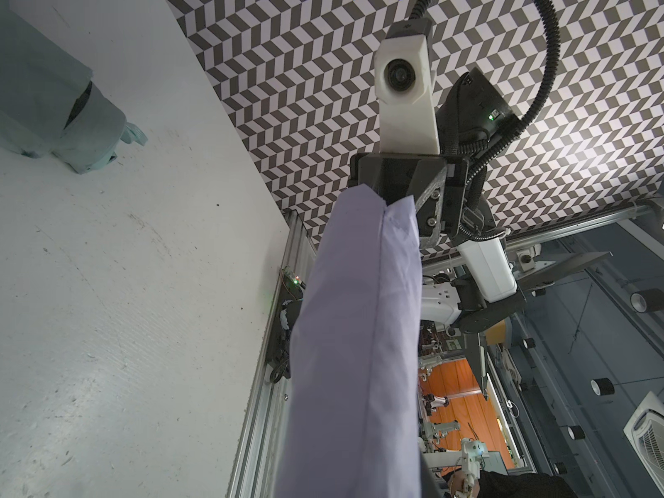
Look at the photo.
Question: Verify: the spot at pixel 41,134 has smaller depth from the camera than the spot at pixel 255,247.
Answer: yes

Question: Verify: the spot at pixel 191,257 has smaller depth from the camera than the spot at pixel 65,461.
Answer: no

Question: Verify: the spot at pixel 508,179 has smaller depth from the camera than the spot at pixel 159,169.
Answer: no

